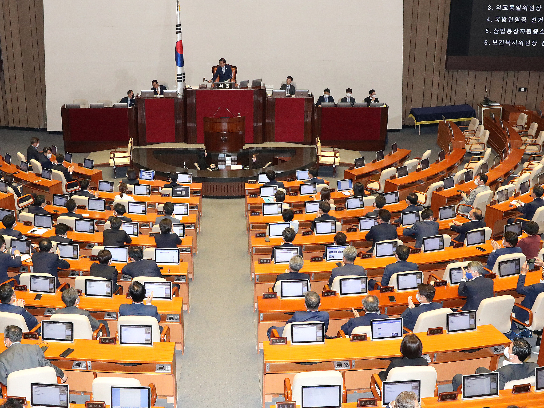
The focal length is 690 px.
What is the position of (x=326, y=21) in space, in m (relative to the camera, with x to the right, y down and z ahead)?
(1.54, -5.25, 20.03)

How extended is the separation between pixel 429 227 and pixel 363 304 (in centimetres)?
332

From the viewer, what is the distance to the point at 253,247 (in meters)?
10.9

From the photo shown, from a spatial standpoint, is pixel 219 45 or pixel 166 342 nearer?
pixel 166 342

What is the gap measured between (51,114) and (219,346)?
44.2ft

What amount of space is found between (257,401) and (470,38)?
1558 cm

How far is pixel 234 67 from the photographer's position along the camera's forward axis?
724 inches

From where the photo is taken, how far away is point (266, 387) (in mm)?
7504

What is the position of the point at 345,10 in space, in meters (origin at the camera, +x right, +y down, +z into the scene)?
(2.09, -5.53, 19.99)

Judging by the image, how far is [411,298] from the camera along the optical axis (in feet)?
26.9

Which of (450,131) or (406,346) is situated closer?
(406,346)

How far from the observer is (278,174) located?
1582cm

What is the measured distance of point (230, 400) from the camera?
7866mm

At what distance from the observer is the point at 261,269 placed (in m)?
9.76

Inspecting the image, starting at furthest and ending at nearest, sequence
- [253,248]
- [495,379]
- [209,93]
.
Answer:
[209,93], [253,248], [495,379]

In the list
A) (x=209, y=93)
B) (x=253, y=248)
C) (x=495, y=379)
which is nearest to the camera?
(x=495, y=379)

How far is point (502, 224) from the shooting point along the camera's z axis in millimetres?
12403

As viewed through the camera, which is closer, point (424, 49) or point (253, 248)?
point (253, 248)

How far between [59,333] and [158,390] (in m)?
1.28

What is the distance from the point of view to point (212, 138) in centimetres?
1639

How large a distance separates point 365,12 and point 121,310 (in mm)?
14622

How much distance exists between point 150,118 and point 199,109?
51.1 inches

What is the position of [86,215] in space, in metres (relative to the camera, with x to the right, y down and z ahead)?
(-3.36, 0.22, 12.26)
